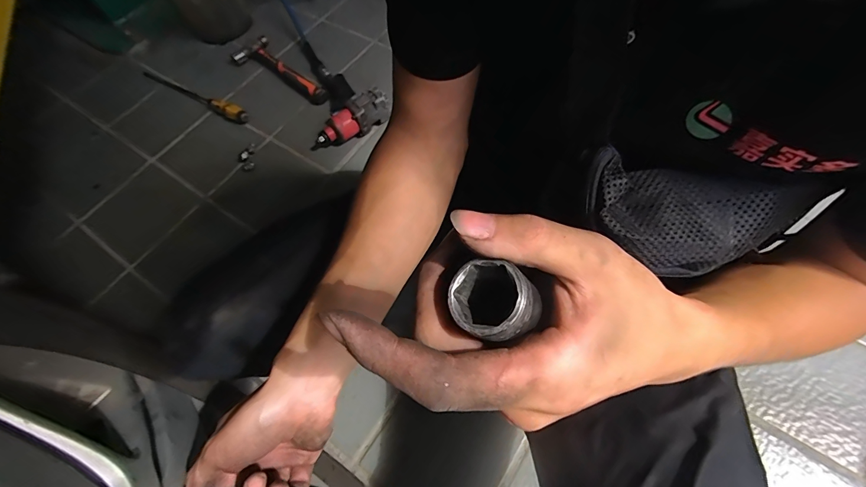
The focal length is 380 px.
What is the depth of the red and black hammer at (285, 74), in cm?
100.5
